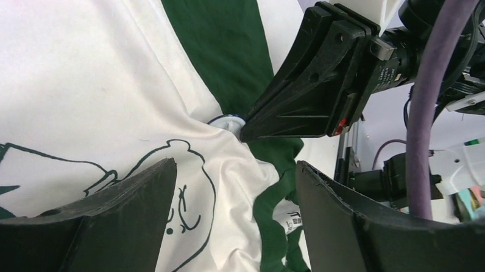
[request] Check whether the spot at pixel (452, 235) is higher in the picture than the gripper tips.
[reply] Nope
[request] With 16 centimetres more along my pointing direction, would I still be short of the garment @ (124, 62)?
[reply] Nope
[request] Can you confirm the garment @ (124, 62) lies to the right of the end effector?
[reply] Nope
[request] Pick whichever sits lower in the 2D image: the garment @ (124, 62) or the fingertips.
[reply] The fingertips
